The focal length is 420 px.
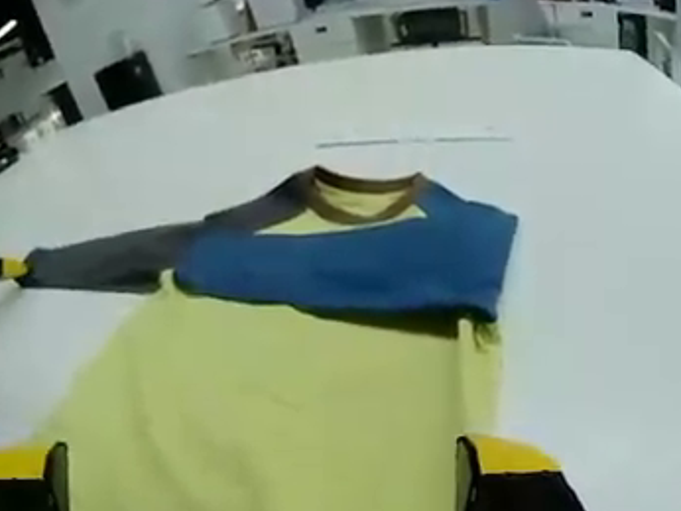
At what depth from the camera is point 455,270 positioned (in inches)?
12.81

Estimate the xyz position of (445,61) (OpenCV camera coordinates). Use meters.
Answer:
(0.259, -0.440, 0.869)

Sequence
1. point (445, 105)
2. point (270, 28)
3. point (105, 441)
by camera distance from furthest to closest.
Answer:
point (270, 28), point (445, 105), point (105, 441)

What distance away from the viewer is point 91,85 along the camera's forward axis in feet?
8.823

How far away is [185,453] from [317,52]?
96.22 inches

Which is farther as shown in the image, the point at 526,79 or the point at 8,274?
the point at 526,79

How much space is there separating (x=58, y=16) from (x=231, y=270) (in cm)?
344.4

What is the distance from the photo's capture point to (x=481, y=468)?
92 millimetres

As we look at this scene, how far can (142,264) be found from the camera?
43.2cm

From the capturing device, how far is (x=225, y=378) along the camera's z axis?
0.954 ft

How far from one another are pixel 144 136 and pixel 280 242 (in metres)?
0.687

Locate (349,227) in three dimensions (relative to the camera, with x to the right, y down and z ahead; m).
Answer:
(0.009, -0.029, 0.420)

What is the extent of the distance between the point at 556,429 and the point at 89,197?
2.559ft

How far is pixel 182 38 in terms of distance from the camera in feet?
8.883

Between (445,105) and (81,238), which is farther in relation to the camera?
(445,105)

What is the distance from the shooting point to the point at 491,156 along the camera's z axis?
1.611 ft

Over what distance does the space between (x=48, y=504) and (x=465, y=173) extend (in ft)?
1.578

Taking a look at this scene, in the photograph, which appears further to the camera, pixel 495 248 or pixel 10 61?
pixel 10 61

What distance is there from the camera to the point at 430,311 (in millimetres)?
304

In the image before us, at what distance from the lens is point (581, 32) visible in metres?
1.767

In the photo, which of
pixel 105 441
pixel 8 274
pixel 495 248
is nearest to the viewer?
pixel 105 441

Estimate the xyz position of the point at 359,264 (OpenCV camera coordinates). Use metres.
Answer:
(0.016, 0.008, 0.361)

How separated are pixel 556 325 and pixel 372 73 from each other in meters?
0.762
